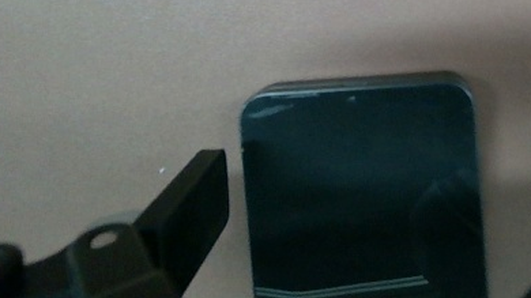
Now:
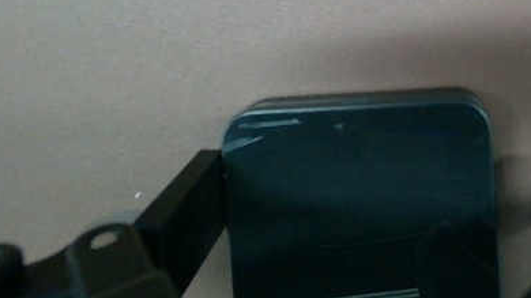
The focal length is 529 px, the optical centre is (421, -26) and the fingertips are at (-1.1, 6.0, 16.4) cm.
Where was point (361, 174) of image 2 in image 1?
[362, 147]
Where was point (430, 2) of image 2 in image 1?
out of view
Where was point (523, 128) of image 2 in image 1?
[506, 107]
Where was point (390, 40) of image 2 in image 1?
[386, 30]
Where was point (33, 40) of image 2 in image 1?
[65, 32]
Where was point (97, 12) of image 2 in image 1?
[123, 8]
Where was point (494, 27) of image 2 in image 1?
[479, 18]
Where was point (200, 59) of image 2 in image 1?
[217, 48]
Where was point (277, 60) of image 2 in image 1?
[285, 49]
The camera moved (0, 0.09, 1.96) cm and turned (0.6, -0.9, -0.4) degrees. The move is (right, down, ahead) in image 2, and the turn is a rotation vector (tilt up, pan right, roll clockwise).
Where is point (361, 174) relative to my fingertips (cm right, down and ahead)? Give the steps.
In image 1: (362, 147)
Lens distortion: small
Without the rotation = (362, 147) rotated by (-0.6, 0.9, 0.4) degrees = (369, 152)
Shift in y = 152 - 174 = -22 px
Pixels from centre = 152 - (-26) = 178 px
Depth = (focal length * move down - pixels from centre * move ahead) / shift = (529 * 0.09 - 178 * 1.96) / (-22) = (47.61 - 348.88) / (-22) = -301.27 / (-22) = 13.7 cm
Right of the camera = (x - centre x) * depth / focal length = (361 - 421) * 13.7 / 529 = -1.6 cm
Down from the camera = (y - centre y) * depth / focal length = (174 - (-26)) * 13.7 / 529 = 5.2 cm
From the fingertips = (right, down, depth) - fingertips = (-1.6, 5.2, 13.7) - (-1.1, 6.0, 16.4) = (-0.5, -0.8, -2.7) cm
Would closing now pinch that exact spot? maybe
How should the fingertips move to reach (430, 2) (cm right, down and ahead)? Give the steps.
In image 1: out of view, so can't triangulate
Depth ≈ 15.3 cm
Right of the camera = (x - centre x) * depth / focal length = (430 - 421) * 15.3 / 529 = 0.3 cm
Down from the camera = (y - centre y) * depth / focal length = (2 - (-26)) * 15.3 / 529 = 0.8 cm
From the fingertips = (right, down, depth) - fingertips = (0.3, 0.8, 15.3) - (-1.1, 6.0, 16.4) = (1.4, -5.2, -1.1) cm
Would closing now pinch that exact spot? no
